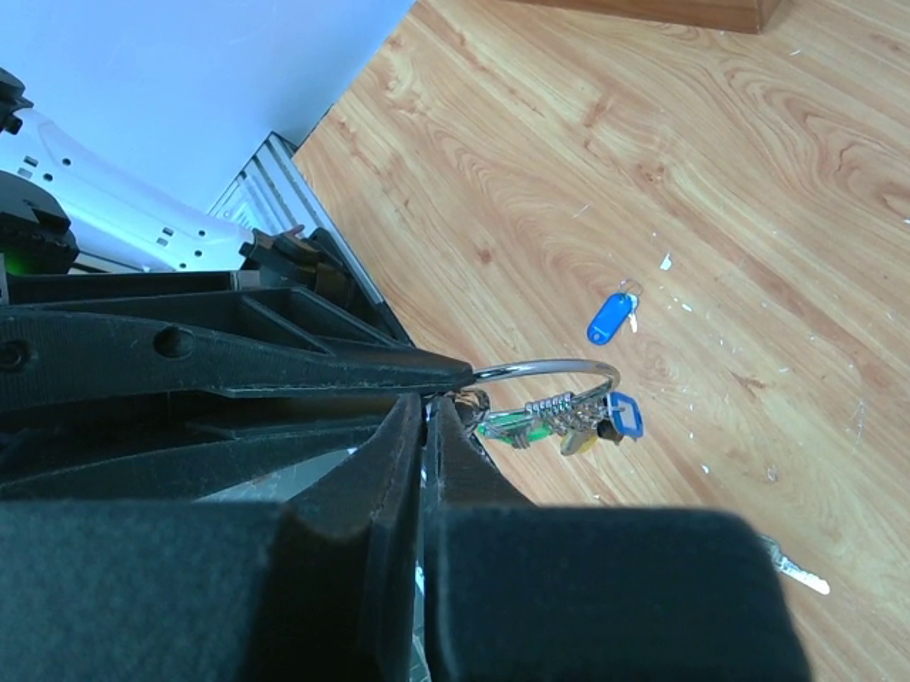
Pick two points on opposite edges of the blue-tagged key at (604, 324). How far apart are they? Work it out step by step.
Real size ≈ 5.2 cm
Edges: (590, 341), (631, 294)
Size in the image = √((631 − 590)² + (341 − 294)²) = 62 px
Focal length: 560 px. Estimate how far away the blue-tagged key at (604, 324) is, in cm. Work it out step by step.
Distance = focal length × real size / size in the image = 560 × 5.2 / 62 = 47.0 cm
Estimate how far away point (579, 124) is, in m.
0.53
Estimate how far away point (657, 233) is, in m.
0.46
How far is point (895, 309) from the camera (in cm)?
36.7
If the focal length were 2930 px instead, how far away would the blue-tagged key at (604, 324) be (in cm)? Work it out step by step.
Distance = focal length × real size / size in the image = 2930 × 5.2 / 62 = 245.7 cm
